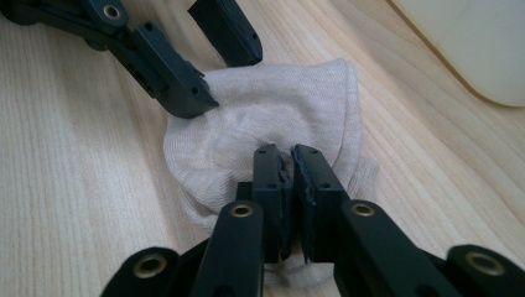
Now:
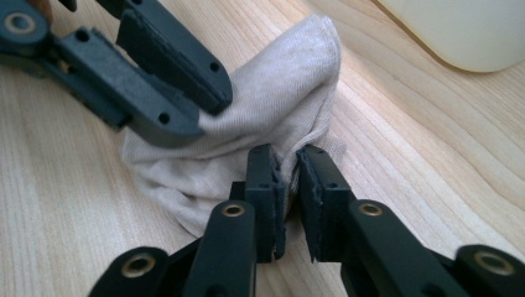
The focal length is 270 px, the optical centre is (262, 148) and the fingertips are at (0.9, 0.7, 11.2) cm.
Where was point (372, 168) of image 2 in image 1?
[404, 188]
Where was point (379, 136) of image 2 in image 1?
[412, 158]
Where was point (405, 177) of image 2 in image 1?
[435, 200]
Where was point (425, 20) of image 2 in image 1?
[461, 51]
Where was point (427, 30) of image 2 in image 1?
[462, 60]
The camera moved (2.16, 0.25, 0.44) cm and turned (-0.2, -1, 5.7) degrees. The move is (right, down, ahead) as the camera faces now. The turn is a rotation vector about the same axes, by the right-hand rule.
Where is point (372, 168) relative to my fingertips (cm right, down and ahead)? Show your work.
In image 1: (404, 188)
Lens distortion: small
Corrected for the turn = (404, 188) rotated by (0.2, 1, -5.7) degrees = (413, 173)
Parallax in x = 413 − 372 = 41 px
Pixels from centre = 413 − 262 = 151 px
Depth = (focal length × move right − pixels from centre × move ahead) / parallax = (270 × 2.16 − 151 × 0.44) / 41 = (583.2 − 66.44) / 41 = 516.76 / 41 = 12.6 cm
Right of the camera = (x − centre x) × depth / focal length = (372 − 262) × 12.6 / 270 = 5.1 cm
Down from the camera = (y − centre y) × depth / focal length = (168 − 148) × 12.6 / 270 = 0.9 cm
Offset = (right, down, depth) − fingertips = (5.1, 0.9, 12.6) − (0.9, 0.7, 11.2) = (4.2, 0.2, 1.4) cm
Would closing now pinch that exact spot? maybe
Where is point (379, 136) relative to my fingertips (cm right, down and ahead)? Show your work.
In image 1: (412, 158)
Lens distortion: small
Corrected for the turn = (412, 158) rotated by (0.2, 1, -5.7) degrees = (418, 142)
Parallax in x = 418 − 379 = 39 px
Pixels from centre = 418 − 262 = 156 px
Depth = (focal length × move right − pixels from centre × move ahead) / parallax = (270 × 2.16 − 156 × 0.44) / 39 = (583.2 − 68.64) / 39 = 514.56 / 39 = 13.2 cm
Right of the camera = (x − centre x) × depth / focal length = (379 − 262) × 13.2 / 270 = 5.7 cm
Down from the camera = (y − centre y) × depth / focal length = (136 − 148) × 13.2 / 270 = -0.6 cm
Offset = (right, down, depth) − fingertips = (5.7, -0.6, 13.2) − (0.9, 0.7, 11.2) = (4.8, -1.3, 2.0) cm
Would closing now pinch that exact spot? no
